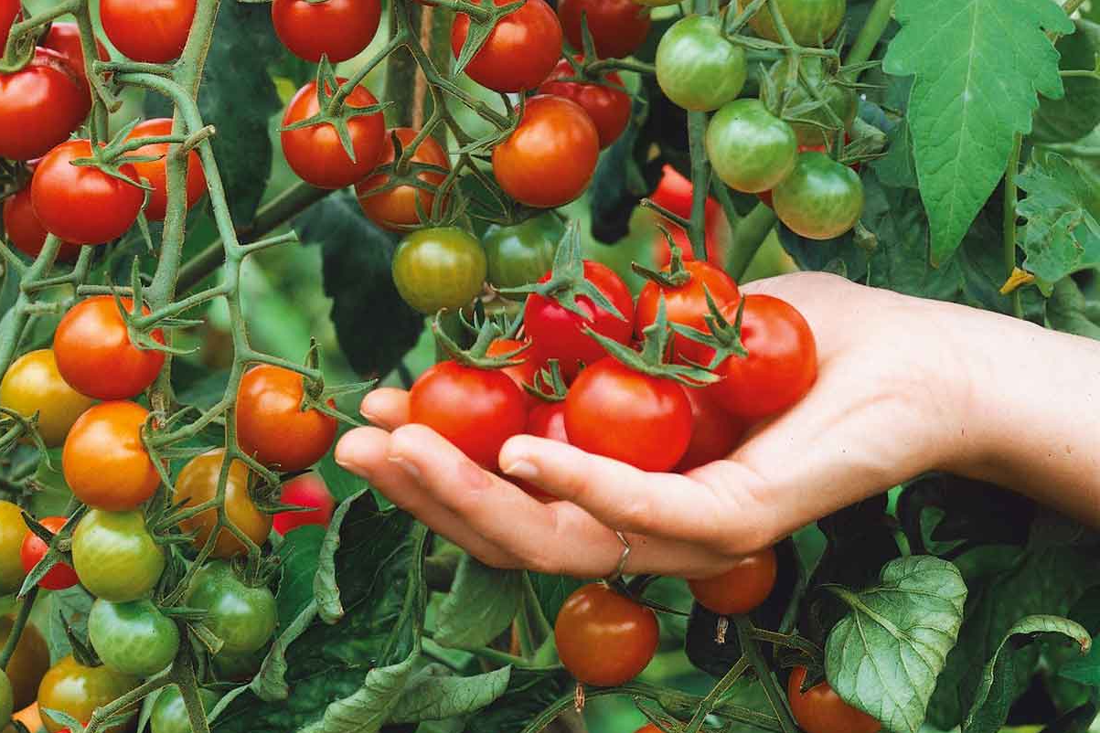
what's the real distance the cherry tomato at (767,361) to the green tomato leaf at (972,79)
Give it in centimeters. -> 8.5
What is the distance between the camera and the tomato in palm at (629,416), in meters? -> 0.565
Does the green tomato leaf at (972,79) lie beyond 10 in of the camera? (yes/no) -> Yes
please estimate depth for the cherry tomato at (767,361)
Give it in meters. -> 0.589
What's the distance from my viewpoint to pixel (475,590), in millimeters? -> 603
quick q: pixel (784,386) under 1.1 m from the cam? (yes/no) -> Yes
